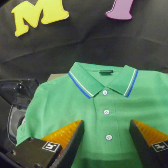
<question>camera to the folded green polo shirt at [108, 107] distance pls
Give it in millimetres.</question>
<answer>140</answer>
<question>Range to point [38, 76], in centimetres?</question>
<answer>68</answer>
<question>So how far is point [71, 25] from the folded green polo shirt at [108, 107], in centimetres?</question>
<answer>48</answer>
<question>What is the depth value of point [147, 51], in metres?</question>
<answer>0.40</answer>
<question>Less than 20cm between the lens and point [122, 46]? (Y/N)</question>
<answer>N.</answer>
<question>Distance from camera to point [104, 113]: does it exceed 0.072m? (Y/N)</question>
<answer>Y.</answer>
